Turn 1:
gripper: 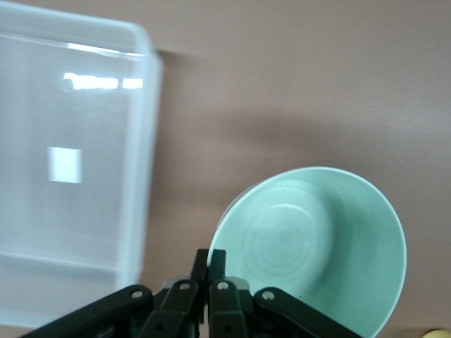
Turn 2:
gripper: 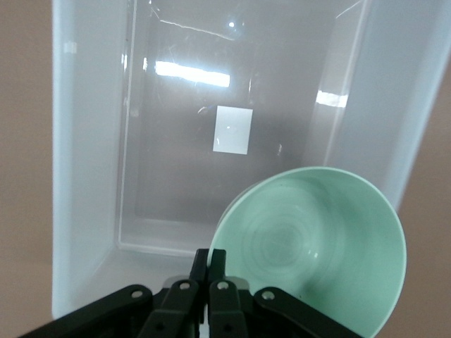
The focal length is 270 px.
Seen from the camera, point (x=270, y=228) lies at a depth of 201 mm.
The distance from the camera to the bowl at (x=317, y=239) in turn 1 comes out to 203 mm.
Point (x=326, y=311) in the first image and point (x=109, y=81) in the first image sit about 332 mm from each other.
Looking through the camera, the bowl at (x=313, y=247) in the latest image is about 206 mm away.
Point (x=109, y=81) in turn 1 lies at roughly 333 mm from the camera.
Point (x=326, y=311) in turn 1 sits 187 mm from the camera.
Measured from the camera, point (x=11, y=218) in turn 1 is 373 mm away.
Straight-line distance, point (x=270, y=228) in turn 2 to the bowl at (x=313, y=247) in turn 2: 37 mm.
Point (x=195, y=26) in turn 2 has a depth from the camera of 253 mm.
